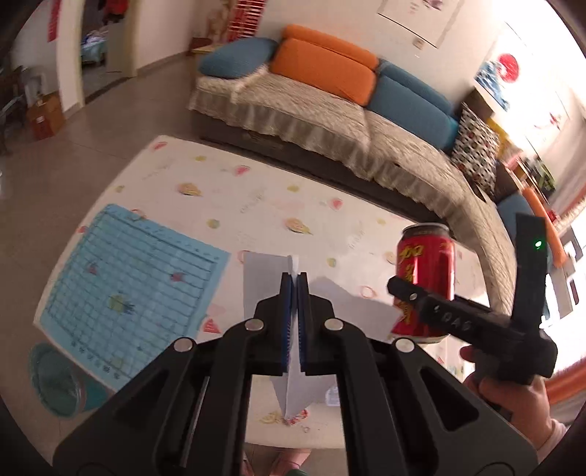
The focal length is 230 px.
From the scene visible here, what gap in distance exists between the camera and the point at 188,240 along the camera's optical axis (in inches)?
17.30

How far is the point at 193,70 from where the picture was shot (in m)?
2.103

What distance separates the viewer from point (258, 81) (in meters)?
1.162

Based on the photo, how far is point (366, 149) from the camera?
3.615 ft

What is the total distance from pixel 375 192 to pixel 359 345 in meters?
1.318

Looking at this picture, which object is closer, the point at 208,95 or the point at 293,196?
the point at 293,196

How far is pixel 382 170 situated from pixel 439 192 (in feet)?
1.394

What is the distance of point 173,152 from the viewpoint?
0.570 m

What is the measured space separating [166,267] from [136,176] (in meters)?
0.290

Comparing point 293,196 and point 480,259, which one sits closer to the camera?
point 293,196

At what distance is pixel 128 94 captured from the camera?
1.479 meters

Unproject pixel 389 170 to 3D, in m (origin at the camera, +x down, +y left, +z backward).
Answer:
(-0.328, -0.524, -1.145)

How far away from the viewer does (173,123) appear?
1330mm

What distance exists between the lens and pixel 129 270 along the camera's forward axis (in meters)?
0.356

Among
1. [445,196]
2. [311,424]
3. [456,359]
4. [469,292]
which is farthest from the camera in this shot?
[445,196]

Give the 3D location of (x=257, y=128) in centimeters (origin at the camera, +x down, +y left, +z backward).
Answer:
(-53.6, 19.7, -110.3)

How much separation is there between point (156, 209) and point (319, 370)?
516mm

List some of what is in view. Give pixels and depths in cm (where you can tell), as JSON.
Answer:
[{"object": "sofa", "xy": [330, 110], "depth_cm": 112.5}, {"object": "teal bin", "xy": [59, 381]}, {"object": "blue grid mat", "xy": [136, 289], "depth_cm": 34.2}, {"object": "white paper sheet", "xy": [264, 278]}]
